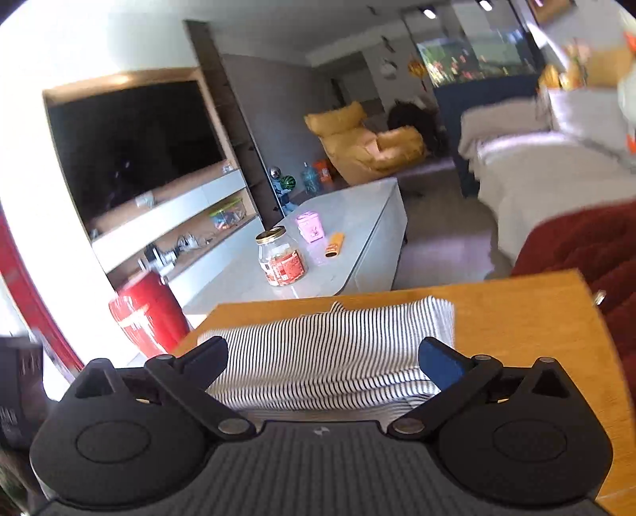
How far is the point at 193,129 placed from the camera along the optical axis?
2279mm

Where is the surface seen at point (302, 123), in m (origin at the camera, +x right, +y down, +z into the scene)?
(-0.290, -2.224, 4.103)

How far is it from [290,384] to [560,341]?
0.24m

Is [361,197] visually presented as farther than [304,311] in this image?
Yes

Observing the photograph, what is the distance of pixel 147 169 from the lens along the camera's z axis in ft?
6.24

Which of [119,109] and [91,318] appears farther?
[119,109]

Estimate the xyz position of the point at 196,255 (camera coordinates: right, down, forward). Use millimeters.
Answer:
(-1021, -117, 2266)

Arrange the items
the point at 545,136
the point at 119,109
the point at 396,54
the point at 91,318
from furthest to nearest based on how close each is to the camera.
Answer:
the point at 396,54, the point at 119,109, the point at 91,318, the point at 545,136

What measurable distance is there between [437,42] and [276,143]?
7.872ft

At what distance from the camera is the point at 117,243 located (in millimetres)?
1625

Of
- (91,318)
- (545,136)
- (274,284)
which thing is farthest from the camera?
(91,318)

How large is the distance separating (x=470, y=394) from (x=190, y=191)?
2503mm

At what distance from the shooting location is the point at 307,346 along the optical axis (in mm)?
264

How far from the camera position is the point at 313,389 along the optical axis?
0.22 meters

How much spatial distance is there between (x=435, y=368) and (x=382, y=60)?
241.25 inches

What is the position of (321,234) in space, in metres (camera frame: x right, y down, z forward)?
(0.001, -0.122, 1.013)

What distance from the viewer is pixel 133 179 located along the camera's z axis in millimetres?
1802

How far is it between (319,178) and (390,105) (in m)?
2.37

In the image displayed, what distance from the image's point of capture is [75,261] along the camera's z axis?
1319 millimetres

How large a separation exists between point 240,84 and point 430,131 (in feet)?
7.77

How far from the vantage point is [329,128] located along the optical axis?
2.42 m

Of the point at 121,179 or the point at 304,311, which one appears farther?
the point at 121,179

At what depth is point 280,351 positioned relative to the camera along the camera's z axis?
26.8 cm
